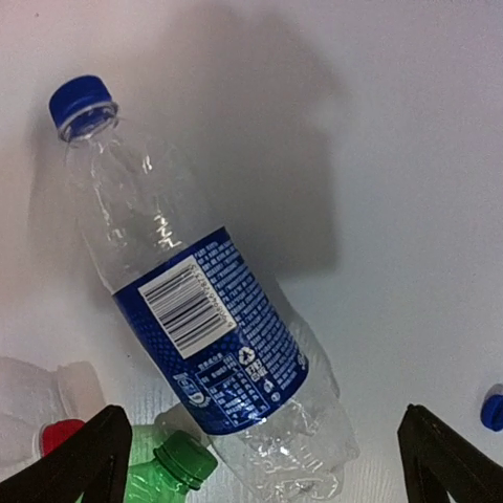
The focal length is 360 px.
Operator: By how much, and which way, is the green cap located at column 186, row 458 off to the side of the gripper? Don't use digits.
Robot: left by thirty-nine millimetres
Operator: End effector frame, image vertical: up or down toward the green cap located at column 186, row 458?
Robot: down
Operator: Distance from the end of the fingers to the blue-label bottle located at column 209, row 314, please. Don't use digits.
Robot: fifty-three millimetres
Operator: How far must the end effector move forward until its tips are level with the green cap located at column 186, row 458? Don't use digits.
Robot: thirty-three millimetres
